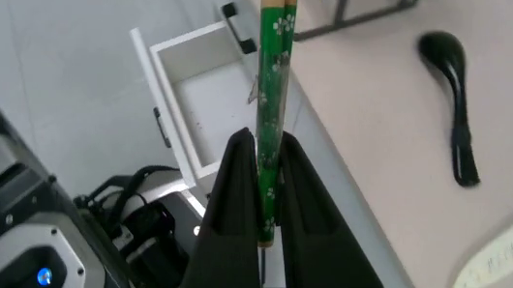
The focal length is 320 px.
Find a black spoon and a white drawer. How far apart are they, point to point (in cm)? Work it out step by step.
Black spoon: at (440, 49), depth ≈ 31.2 cm
White drawer: at (199, 79), depth ≈ 81.0 cm
Gap in the image plane ≈ 31.5 cm
Depth gap = 81.0 − 31.2 = 49.8 cm
Total distance = √(gap in the image plane² + depth gap²) = √(31.5² + 49.8²) = 58.9 cm
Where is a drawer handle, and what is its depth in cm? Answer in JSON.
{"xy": [247, 44], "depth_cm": 51.8}
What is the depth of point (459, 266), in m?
0.265
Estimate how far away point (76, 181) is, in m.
1.163
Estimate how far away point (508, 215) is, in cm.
27.8
